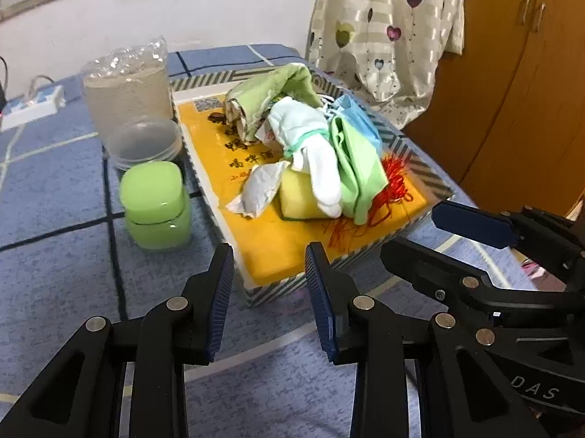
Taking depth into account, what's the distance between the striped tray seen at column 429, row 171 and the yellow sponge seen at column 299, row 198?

15.6 cm

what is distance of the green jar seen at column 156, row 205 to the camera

17.6 cm

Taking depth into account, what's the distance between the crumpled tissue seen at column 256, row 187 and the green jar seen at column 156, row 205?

9.1 cm

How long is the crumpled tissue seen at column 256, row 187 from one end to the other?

5.6 cm

